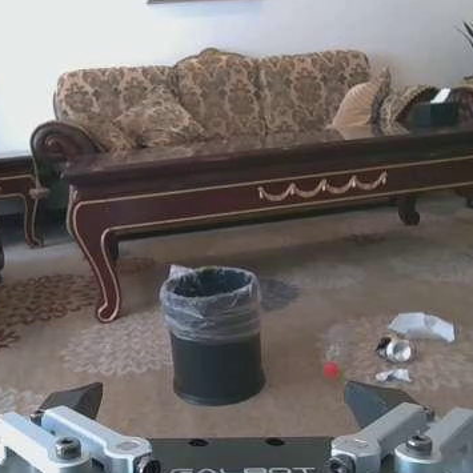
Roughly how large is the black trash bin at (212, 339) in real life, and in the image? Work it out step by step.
Physical size ≈ 33.8 cm
Endpoints: (208, 269), (216, 406)
Size in the image = √((216 − 208)² + (406 − 269)²) = 137 px
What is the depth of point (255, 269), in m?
2.17
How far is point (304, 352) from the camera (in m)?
1.41
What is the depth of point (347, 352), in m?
1.37
